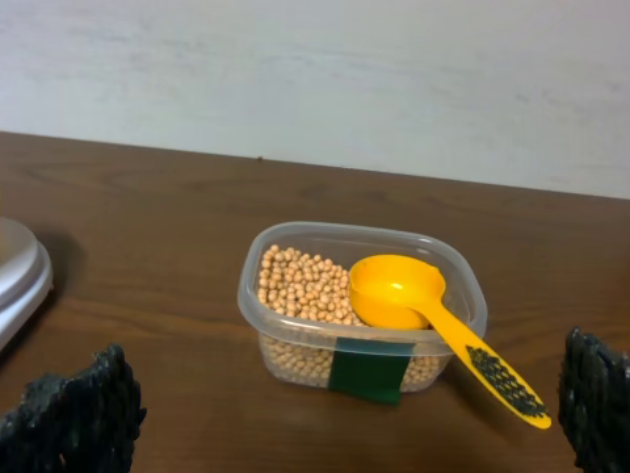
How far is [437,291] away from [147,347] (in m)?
0.206

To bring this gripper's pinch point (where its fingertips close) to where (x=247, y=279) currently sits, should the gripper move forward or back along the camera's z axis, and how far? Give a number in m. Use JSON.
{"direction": "forward", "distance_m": 0.173}

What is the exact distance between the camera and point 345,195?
543 mm

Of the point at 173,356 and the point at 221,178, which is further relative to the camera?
the point at 221,178

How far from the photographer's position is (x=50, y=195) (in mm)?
472

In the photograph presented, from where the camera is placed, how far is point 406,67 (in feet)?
1.785

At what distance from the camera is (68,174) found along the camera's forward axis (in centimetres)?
51.6

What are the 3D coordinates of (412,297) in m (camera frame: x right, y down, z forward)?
(0.063, 0.039, 0.272)

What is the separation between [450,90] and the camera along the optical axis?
55.8 cm

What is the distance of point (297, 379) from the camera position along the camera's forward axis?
285 millimetres

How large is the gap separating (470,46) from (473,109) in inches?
3.22

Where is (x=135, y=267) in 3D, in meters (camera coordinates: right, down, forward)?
(-0.157, 0.027, 0.383)

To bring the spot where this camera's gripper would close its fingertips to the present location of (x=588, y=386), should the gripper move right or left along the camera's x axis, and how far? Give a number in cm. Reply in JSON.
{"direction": "right", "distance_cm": 4.7}

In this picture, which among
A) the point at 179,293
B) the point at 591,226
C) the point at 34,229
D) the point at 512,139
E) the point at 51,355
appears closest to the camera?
the point at 51,355

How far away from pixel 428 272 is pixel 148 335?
20.7 cm

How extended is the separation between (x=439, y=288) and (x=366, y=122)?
0.359 meters

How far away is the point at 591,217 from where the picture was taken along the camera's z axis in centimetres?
56.3

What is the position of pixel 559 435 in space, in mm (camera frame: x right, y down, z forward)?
(50, 40, 83)

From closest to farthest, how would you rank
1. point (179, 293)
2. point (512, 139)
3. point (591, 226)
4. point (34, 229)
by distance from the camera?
point (179, 293) → point (34, 229) → point (591, 226) → point (512, 139)

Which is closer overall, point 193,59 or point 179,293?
point 179,293

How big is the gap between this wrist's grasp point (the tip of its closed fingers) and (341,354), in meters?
0.166

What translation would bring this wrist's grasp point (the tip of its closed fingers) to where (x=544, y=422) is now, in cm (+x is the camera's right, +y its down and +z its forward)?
(10.1, 5.2, 9.6)

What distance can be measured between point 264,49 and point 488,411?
0.471 m

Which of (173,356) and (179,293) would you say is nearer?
(173,356)

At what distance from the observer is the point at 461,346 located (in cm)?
23.0

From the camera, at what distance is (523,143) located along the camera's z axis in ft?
1.949

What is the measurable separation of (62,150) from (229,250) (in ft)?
1.034
